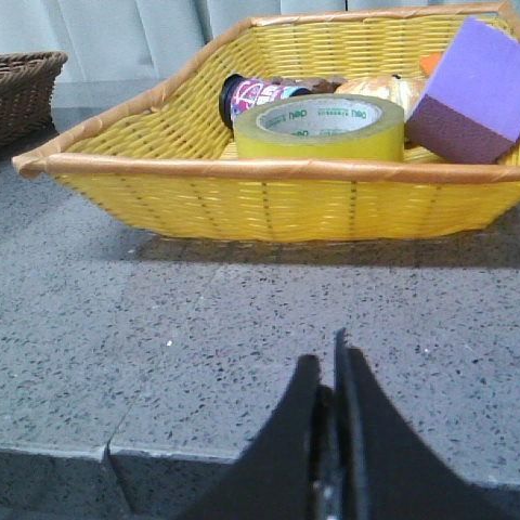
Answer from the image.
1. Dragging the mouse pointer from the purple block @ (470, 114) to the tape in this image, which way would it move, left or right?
left
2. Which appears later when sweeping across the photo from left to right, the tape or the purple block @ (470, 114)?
the purple block
